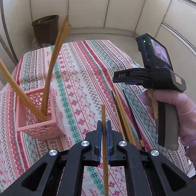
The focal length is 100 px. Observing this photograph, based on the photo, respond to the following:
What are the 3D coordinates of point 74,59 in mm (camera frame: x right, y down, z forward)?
(-86, -140, 351)

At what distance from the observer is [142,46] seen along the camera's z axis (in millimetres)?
151

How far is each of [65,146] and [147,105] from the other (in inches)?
7.82

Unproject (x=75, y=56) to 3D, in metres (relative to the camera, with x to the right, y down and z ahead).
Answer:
(-0.087, -0.159, 0.362)

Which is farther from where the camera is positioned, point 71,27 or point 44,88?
point 71,27

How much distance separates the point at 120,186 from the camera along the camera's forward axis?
166mm

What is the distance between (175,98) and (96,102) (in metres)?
0.20

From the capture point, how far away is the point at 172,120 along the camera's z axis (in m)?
0.12

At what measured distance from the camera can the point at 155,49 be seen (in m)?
0.14

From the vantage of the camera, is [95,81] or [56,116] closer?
[56,116]

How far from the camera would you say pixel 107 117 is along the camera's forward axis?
0.846ft

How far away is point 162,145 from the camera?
13.4cm

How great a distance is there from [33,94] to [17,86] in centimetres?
3.9

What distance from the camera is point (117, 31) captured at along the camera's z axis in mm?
1036

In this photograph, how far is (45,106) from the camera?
0.18m

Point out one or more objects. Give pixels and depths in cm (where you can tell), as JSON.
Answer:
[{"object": "pink basket", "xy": [38, 123]}, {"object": "dark waste bin", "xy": [46, 29], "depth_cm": 62.0}]

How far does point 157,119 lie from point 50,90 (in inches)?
7.54

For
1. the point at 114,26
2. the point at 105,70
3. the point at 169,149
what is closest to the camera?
the point at 169,149
